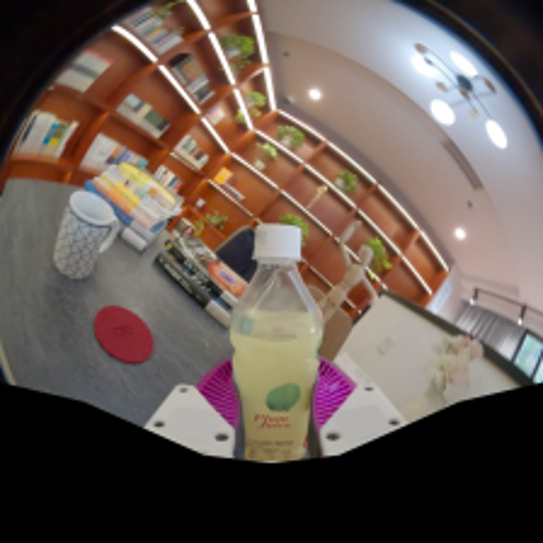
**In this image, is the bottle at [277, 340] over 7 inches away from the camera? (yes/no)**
No.

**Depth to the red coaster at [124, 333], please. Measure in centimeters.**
20.6 centimeters from the camera.

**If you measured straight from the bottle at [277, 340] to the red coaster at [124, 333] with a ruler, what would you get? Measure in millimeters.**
Roughly 223 millimeters in a straight line.

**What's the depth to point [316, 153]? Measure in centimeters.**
Maybe 214.8 centimeters.

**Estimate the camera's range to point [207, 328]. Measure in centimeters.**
Estimated at 36.6 centimeters.

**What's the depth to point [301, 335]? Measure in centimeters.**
Around 9.5 centimeters.

